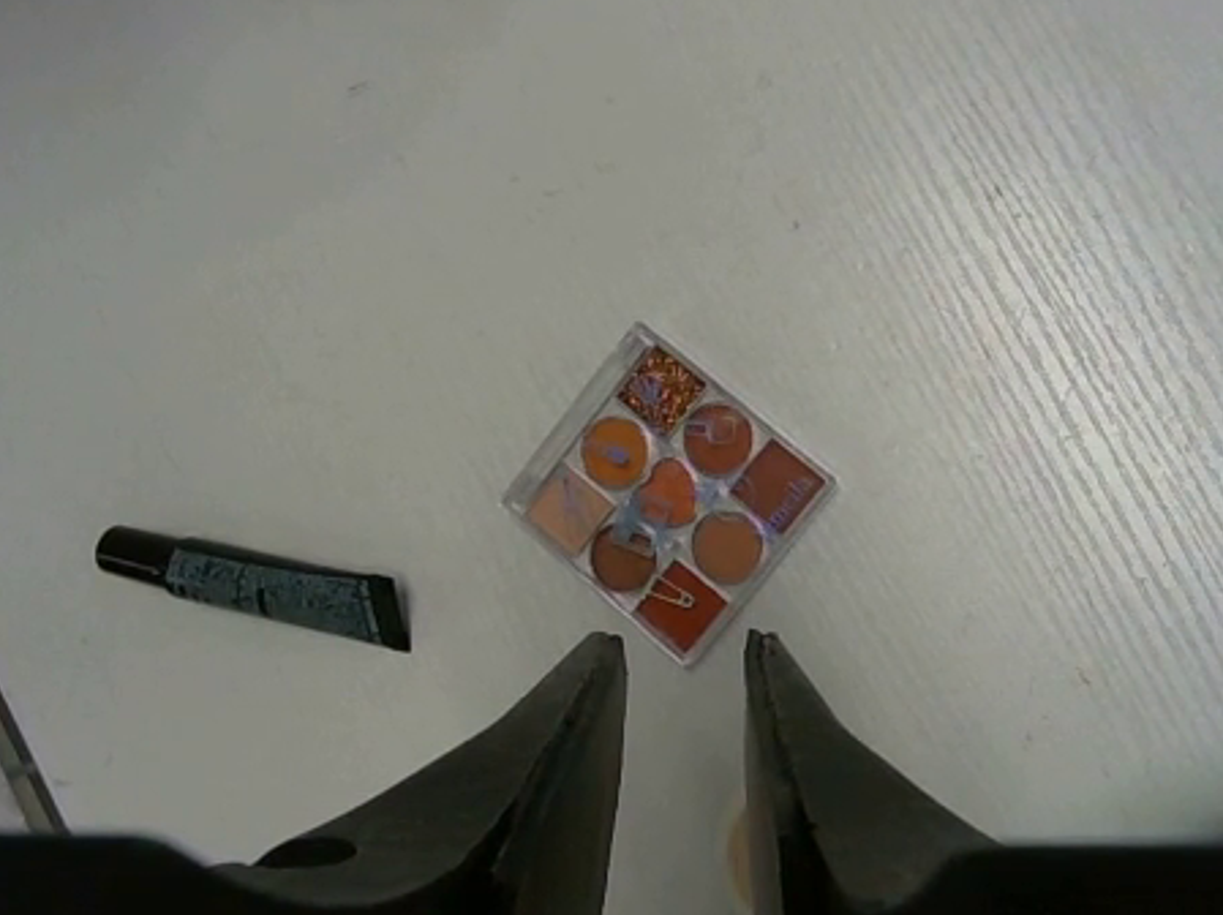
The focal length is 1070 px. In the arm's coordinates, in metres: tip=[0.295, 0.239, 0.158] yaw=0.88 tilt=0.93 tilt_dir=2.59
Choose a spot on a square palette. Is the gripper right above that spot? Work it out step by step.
Square palette: pixel (657, 488)
Where the gripper would land: (803, 613)
Error right in the picture ≈ -0.041 m
Error up in the picture ≈ 0.034 m
Picture right, in the arm's axes = (cos(yaw), sin(yaw)) = (cos(0.88), sin(0.88)) = (0.637, 0.771)
Picture up, in the arm's axes = (-sin(yaw), cos(yaw)) = (-0.771, 0.637)
Move = error right × picture right + error up × picture up = -0.041 × (0.637, 0.771) + 0.034 × (-0.771, 0.637) = (-0.052, -0.010) m
New position = tip + move = (0.295, 0.239) + (-0.052, -0.010) = (0.243, 0.229) m
Distance to move = √((-0.052)² + (-0.010)²) = 0.053 m
Lined up (within 0.02 m)? 0.053 ≥ 0.02, so no
